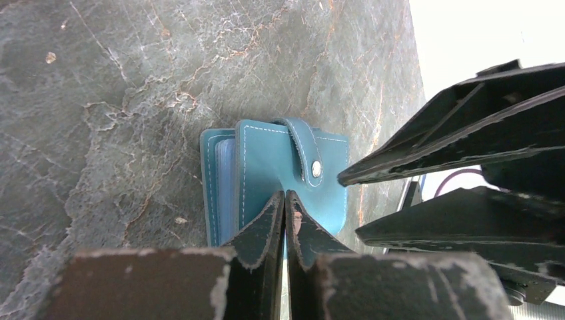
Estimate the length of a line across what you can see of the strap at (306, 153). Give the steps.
Actual size: about 4.2 cm
Opposite edges: (288, 117), (321, 181)
Apparent size = sqrt((321 - 288)^2 + (181 - 117)^2) = 72 px
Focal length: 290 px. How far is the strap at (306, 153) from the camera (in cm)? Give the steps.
Depth = focal length * actual size / apparent size = 290 * 4.2 / 72 = 16.9 cm
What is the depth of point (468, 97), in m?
0.135
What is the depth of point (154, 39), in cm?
11.7
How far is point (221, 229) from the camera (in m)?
0.137
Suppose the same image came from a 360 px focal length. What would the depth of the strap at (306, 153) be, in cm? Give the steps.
Depth = focal length * actual size / apparent size = 360 * 4.2 / 72 = 21.0 cm
